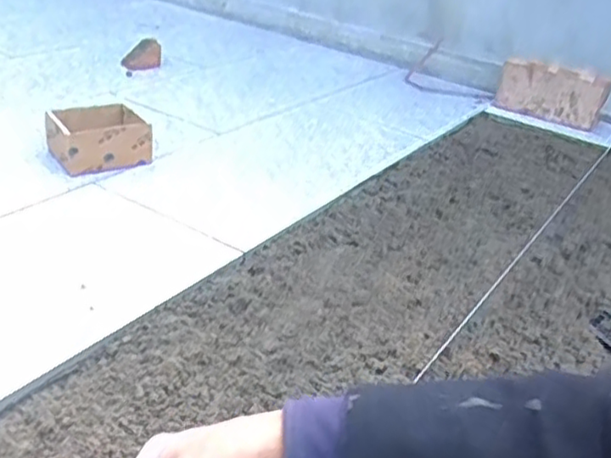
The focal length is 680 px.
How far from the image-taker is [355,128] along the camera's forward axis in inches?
53.31

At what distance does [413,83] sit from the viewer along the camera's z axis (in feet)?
5.402

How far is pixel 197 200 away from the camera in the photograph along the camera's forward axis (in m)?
1.049

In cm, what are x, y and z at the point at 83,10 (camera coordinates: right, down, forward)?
(-62.1, -61.3, 193.8)

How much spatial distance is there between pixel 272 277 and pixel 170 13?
136.1 cm

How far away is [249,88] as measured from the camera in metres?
1.527

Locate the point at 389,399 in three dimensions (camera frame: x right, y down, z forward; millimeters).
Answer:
(49, 100, 396)

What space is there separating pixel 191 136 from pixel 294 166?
0.210 m

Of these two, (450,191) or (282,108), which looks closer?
(450,191)

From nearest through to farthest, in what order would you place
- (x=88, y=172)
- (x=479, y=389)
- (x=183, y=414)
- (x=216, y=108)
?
(x=479, y=389) → (x=183, y=414) → (x=88, y=172) → (x=216, y=108)

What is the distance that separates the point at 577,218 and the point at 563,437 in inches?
36.00

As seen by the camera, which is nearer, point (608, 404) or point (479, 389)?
point (608, 404)

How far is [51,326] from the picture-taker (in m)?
0.777

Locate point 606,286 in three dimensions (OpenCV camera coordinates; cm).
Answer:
(52.3, 10.0, 115.0)

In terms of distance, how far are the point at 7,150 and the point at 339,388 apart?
72.0cm

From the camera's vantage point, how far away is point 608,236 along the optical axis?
123.4 centimetres

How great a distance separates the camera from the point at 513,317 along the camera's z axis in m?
0.933

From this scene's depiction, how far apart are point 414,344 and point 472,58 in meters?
1.036

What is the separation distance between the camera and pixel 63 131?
1047 mm

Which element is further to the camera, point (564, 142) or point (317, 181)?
point (564, 142)

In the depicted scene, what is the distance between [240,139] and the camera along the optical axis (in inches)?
49.79

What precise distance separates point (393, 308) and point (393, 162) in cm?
44.8

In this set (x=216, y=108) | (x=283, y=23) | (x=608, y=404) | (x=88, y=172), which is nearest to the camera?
(x=608, y=404)
